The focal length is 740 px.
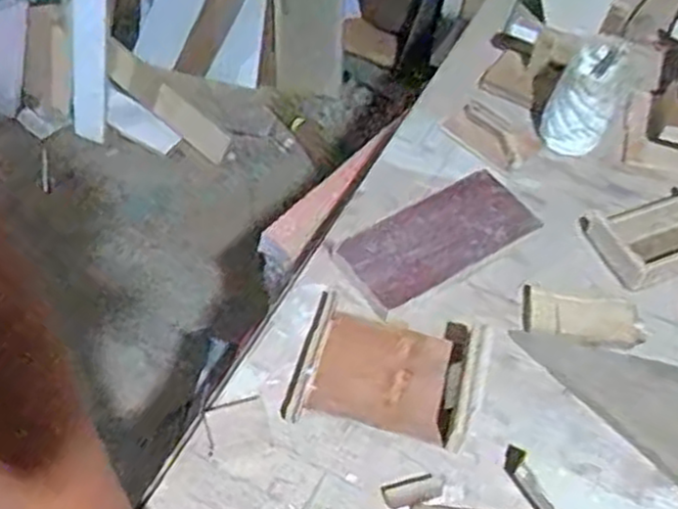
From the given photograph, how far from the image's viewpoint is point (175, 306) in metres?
1.545

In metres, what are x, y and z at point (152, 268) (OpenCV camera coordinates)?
(-0.412, 0.031, 1.605)

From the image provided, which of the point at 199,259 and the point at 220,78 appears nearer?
the point at 199,259

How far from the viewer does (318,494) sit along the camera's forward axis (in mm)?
602

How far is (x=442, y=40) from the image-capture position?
1.901 meters

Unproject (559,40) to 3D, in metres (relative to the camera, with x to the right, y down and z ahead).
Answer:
(0.245, -0.239, 0.883)

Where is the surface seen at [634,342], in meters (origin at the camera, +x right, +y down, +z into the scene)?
(0.268, 0.081, 0.705)

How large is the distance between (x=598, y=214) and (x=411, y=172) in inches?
7.64

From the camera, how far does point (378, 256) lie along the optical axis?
72.4 centimetres

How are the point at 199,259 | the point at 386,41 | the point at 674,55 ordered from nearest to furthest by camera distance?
the point at 674,55 < the point at 199,259 < the point at 386,41

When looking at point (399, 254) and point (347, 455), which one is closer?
point (347, 455)

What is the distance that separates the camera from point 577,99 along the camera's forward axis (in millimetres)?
801

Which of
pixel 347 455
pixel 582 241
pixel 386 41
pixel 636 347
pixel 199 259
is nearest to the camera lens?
pixel 347 455

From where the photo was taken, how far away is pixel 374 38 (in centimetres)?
202.0

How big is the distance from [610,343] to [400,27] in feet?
4.834

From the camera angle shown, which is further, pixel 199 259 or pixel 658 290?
pixel 199 259

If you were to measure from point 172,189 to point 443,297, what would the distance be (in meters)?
1.232

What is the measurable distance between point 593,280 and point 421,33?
135.8 cm

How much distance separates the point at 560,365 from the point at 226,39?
1.585 m

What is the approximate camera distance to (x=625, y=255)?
758mm

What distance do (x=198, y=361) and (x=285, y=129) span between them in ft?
2.336

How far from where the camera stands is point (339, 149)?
76.11 inches

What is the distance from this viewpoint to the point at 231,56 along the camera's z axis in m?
2.023
